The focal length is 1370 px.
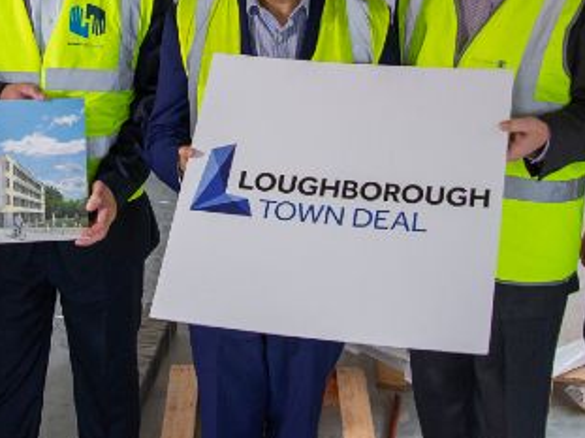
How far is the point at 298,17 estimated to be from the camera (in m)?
3.07

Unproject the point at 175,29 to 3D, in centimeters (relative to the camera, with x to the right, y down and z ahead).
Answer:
(-26, -43, 307)

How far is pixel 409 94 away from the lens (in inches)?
114

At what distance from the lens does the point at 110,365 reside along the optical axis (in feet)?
11.2

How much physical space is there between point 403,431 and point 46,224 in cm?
167

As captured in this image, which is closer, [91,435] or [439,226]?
[439,226]

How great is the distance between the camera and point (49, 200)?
3.03 metres

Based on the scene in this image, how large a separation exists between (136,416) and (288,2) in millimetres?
1168

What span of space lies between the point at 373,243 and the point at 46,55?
2.93 feet

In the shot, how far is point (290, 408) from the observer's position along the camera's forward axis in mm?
3213

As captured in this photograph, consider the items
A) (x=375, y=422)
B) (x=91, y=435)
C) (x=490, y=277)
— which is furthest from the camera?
(x=375, y=422)

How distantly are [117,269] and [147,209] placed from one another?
193 millimetres

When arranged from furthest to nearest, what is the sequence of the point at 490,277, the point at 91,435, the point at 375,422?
the point at 375,422, the point at 91,435, the point at 490,277

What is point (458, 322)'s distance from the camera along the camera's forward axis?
290cm

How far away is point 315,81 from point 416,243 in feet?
1.32

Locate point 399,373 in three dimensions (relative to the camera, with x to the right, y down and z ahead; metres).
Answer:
(0.34, 0.49, 4.41)

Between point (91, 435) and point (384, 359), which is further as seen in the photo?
point (384, 359)

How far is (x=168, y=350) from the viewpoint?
4.72 meters

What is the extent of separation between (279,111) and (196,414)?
1432mm

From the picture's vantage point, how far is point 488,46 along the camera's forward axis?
2.99m

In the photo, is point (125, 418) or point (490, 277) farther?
point (125, 418)

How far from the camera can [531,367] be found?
125 inches

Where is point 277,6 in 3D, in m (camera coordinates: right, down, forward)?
(-0.03, -0.48, 3.05)
